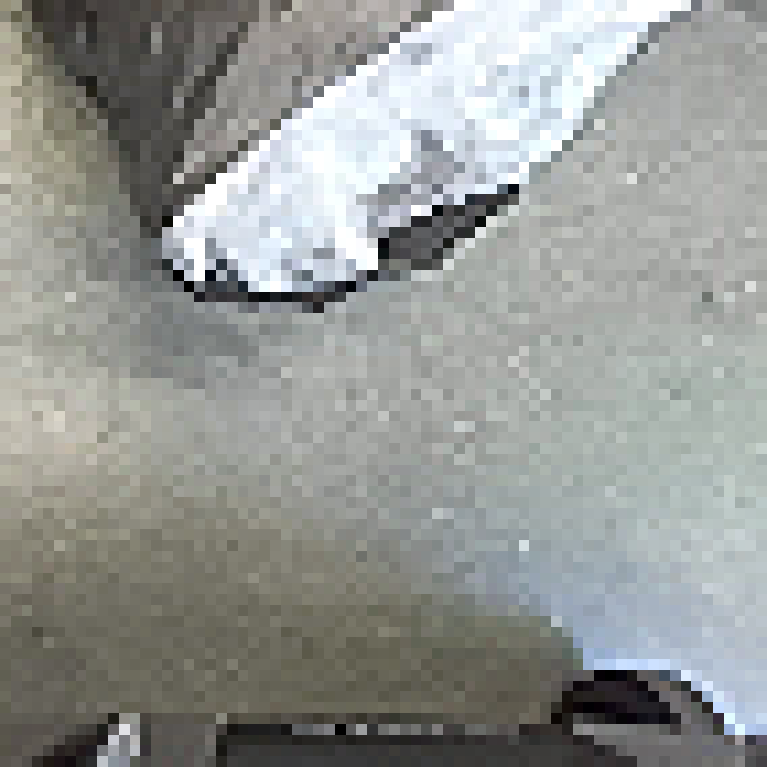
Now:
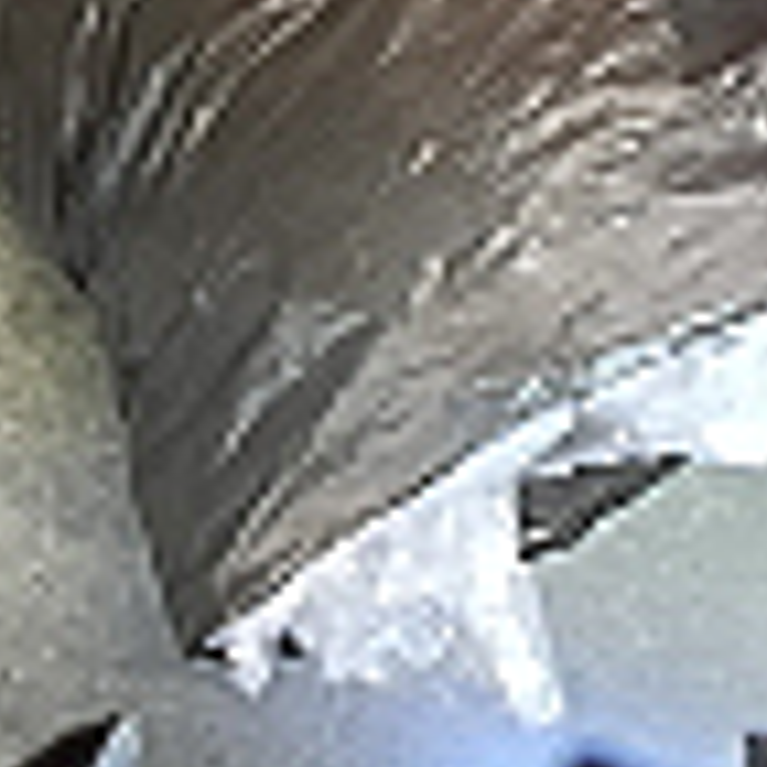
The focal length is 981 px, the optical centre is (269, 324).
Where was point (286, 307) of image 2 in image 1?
[199, 26]
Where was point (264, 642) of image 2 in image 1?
[201, 243]
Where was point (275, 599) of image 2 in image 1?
[202, 197]
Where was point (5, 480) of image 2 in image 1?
[49, 232]
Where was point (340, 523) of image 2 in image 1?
[236, 143]
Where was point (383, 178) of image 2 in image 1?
out of view
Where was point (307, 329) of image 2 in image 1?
[211, 36]
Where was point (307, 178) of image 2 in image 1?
out of view
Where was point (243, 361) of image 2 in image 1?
[179, 64]
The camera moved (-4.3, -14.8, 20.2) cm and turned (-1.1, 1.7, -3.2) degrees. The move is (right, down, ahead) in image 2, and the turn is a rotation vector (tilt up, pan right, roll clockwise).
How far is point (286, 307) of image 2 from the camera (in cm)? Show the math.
In image 1: (199, 26)
Lens distortion: small
With the camera's turn undone = (199, 26) rotated by (1.1, -1.7, 3.2) degrees = (187, 0)
Parallax in y = 0 − 307 = -307 px
Pixels from centre = 0 − 324 = -324 px
Depth = (focal length × move down − pixels from centre × move ahead) ÷ parallax = (981 × (-14.8) − (-324) × 20.2) ÷ (-307) = (-14518.8 − (-6544.8)) ÷ (-307) = -7974 ÷ (-307) = 26.0 cm
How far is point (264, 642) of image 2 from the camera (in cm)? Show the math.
In image 1: (201, 243)
Lens distortion: small
With the camera's turn undone = (201, 243) rotated by (1.1, -1.7, 3.2) degrees = (177, 219)
Parallax in y = 219 − 642 = -423 px
Pixels from centre = 219 − 324 = -105 px
Depth = (focal length × move down − pixels from centre × move ahead) ÷ parallax = (981 × (-14.8) − (-105) × 20.2) ÷ (-423) = (-14518.8 − (-2121)) ÷ (-423) = -12397.8 ÷ (-423) = 29.3 cm
